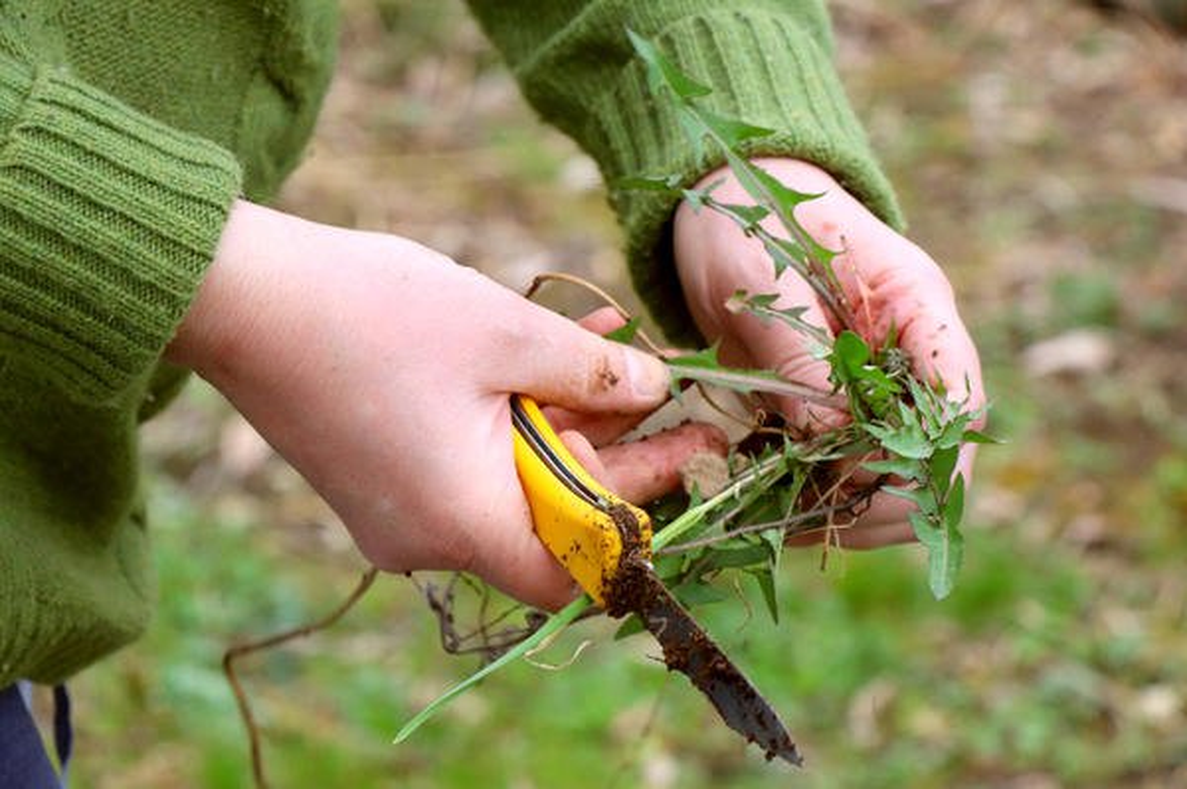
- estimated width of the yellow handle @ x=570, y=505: 2.3 centimeters
